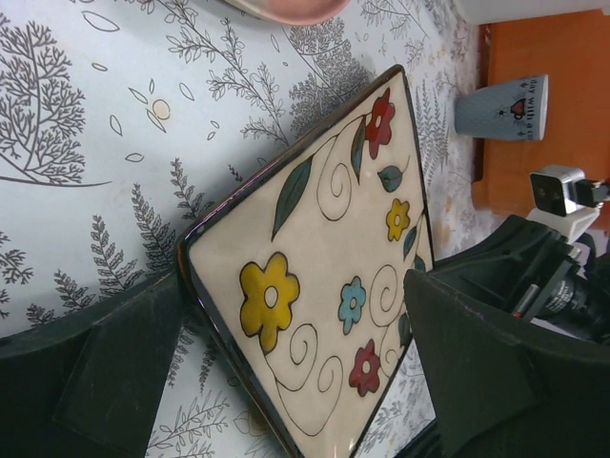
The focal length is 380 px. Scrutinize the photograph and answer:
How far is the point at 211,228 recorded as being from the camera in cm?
14.3

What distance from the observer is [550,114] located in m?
0.452

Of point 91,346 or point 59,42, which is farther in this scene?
point 59,42

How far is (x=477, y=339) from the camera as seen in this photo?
89 millimetres

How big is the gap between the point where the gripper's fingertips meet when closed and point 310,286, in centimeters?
5.8

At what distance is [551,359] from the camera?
64 millimetres

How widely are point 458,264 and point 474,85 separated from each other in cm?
28.6

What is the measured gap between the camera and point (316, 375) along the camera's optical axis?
0.220m

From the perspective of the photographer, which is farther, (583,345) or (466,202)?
(466,202)

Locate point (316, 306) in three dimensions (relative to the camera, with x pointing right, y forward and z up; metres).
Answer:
(0.011, 0.213, -0.042)

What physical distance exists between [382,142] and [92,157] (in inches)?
7.15

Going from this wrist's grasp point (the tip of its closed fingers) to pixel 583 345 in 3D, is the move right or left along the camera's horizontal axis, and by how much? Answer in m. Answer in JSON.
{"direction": "right", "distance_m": 0.061}

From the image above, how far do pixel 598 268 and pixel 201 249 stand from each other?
387 millimetres

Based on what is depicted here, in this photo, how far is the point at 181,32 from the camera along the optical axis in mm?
142

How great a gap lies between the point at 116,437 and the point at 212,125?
117mm

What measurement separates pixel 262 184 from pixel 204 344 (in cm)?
7.6

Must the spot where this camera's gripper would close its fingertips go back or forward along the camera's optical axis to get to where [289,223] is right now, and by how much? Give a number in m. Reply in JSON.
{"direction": "forward", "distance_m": 0.034}

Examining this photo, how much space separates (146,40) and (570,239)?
371 millimetres

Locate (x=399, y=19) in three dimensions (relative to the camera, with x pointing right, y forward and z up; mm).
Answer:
(81, 295, 169)

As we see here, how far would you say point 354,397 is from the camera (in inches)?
10.22

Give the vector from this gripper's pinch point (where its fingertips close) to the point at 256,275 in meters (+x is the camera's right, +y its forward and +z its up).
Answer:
(-0.017, 0.020, -0.001)

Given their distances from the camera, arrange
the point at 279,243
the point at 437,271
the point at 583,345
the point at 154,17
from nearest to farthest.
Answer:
the point at 583,345 → the point at 154,17 → the point at 279,243 → the point at 437,271

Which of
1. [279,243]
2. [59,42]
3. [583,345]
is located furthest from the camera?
[279,243]

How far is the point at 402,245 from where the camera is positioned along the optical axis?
0.298 meters

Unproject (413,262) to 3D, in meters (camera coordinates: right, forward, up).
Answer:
(0.098, 0.318, -0.026)

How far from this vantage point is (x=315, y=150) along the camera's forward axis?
0.628 ft

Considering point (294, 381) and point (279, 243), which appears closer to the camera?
point (279, 243)
